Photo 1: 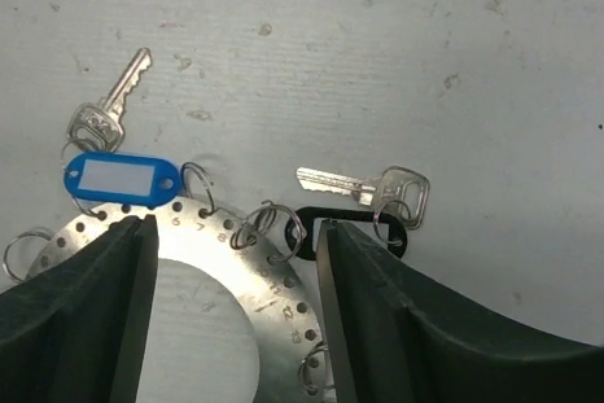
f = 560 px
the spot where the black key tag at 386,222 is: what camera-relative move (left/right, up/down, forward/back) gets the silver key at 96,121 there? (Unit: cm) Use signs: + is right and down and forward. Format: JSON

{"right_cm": 12.2, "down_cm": 4.2, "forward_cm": -2.2}

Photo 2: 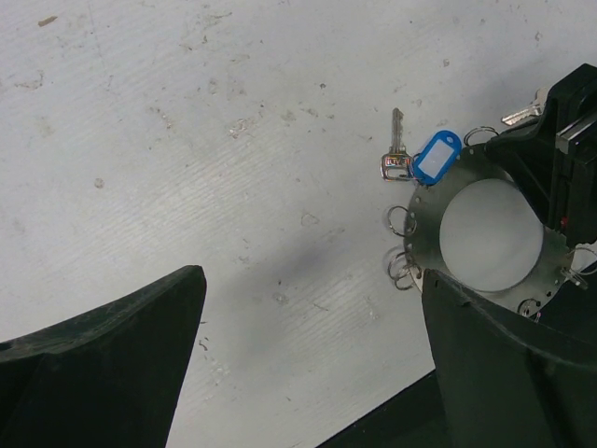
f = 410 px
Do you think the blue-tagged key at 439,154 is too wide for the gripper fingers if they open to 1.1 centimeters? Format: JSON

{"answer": true}

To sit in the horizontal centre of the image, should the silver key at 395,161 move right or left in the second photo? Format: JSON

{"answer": "left"}

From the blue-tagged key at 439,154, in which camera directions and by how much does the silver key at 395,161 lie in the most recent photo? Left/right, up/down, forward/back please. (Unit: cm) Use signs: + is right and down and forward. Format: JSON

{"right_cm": -3.2, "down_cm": 0.5, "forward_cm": 0.0}

